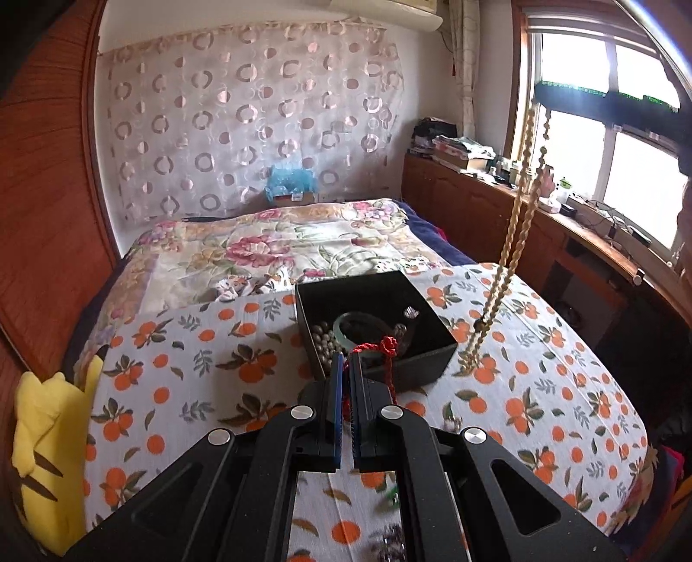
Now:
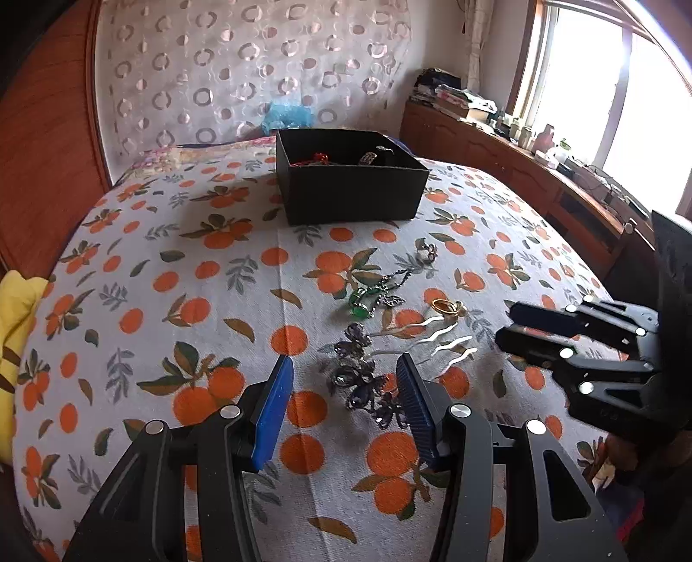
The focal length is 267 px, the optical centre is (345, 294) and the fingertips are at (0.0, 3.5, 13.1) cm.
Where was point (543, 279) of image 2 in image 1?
[556, 406]
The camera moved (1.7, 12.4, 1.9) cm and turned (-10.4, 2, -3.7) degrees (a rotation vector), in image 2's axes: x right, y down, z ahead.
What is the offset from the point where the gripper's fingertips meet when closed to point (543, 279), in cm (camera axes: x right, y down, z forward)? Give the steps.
Match in image 1: (556, 406)
Lens distortion: too large to triangulate
Depth by eye: about 23.4 cm
Right of the camera: about 21.8 cm
Down from the camera: about -1.7 cm
From the fingertips = (right, down, depth) - fingertips = (21.8, -1.7, 23.4) - (0.0, 3.5, 13.1) = (21.8, -5.2, 10.3) cm
Would closing now pinch that exact spot? no
